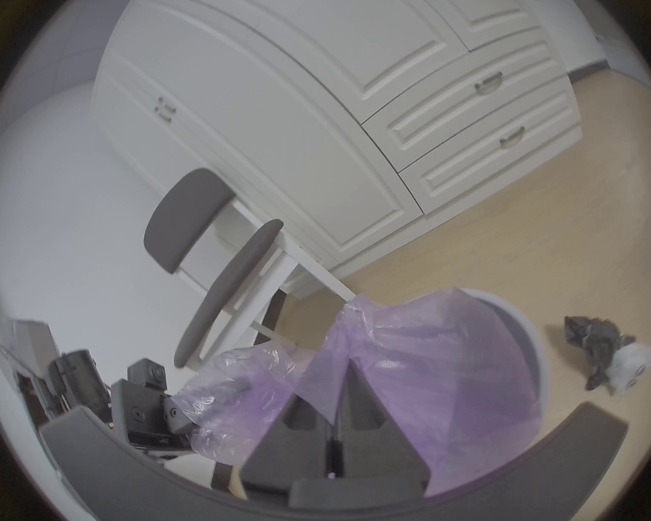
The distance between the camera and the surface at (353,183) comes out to 57 centimeters.
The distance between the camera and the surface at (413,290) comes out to 53 centimeters.
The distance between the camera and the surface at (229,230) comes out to 77 centimeters.
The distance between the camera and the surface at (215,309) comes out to 29 centimeters.
